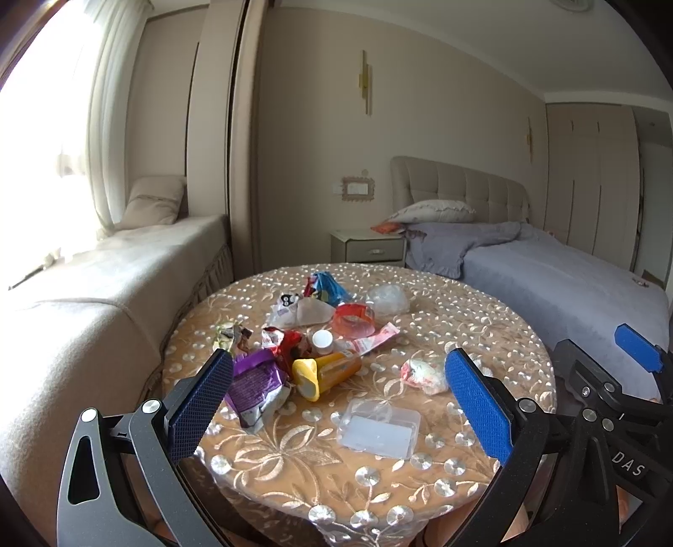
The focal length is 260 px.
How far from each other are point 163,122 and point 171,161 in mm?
284

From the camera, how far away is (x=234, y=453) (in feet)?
0.714

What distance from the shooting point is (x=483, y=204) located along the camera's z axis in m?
2.192

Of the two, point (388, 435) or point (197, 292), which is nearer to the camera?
point (388, 435)

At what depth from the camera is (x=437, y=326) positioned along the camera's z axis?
489 mm

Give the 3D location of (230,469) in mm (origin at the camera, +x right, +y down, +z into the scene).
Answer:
(-110, 192, 196)

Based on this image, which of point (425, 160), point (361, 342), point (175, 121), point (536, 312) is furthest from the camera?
point (425, 160)

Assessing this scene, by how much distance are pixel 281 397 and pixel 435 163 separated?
2.283 meters

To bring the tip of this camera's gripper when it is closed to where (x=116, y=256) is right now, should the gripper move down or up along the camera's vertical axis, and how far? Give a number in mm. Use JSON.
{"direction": "up", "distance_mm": 107}

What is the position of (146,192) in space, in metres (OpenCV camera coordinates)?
(-1.097, -0.514, 1.120)

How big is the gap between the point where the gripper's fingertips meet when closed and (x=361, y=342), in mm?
311

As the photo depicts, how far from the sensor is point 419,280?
28.88 inches

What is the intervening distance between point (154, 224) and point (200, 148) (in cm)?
51.6

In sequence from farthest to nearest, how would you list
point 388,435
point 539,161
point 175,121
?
point 539,161 → point 175,121 → point 388,435

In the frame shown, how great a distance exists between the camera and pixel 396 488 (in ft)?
0.610

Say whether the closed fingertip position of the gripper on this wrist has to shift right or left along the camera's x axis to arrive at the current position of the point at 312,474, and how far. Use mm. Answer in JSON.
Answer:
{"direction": "left", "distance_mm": 25}

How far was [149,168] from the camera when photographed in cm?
117.6

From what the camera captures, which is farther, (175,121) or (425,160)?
(425,160)

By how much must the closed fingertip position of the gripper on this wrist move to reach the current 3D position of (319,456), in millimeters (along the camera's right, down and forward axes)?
(-19, 149, 97)

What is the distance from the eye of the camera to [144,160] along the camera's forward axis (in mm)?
1144

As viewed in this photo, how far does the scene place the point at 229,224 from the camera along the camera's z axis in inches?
52.70

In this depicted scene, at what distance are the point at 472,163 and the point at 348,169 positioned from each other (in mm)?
1326

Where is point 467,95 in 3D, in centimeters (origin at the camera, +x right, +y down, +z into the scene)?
(130.9, -187.9, 186.9)

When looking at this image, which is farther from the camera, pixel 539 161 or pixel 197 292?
pixel 539 161

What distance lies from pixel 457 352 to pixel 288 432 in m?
0.238

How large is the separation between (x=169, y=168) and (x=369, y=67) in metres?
1.719

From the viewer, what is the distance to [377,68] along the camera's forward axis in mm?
1604
